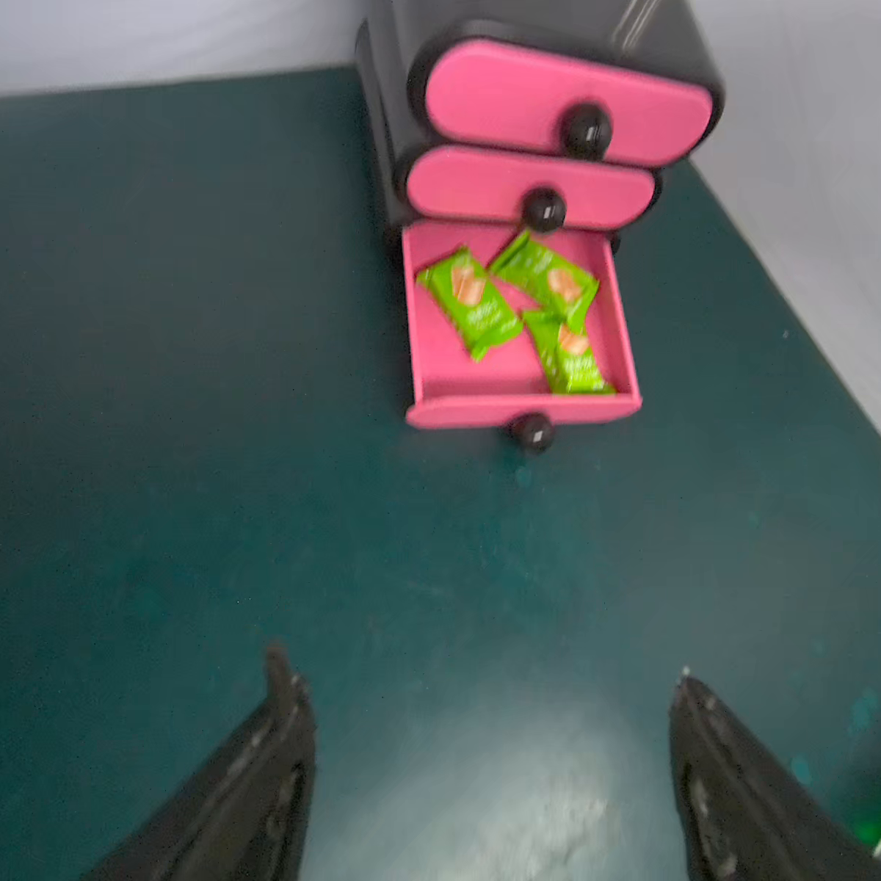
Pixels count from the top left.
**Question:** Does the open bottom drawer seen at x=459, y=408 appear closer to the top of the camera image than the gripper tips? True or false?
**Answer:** True

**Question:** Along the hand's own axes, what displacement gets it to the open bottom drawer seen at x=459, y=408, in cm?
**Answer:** left 2; down 5; forward 24

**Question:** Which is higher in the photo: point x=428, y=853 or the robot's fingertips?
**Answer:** The robot's fingertips

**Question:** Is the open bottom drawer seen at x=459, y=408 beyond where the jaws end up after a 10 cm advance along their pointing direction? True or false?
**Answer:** True

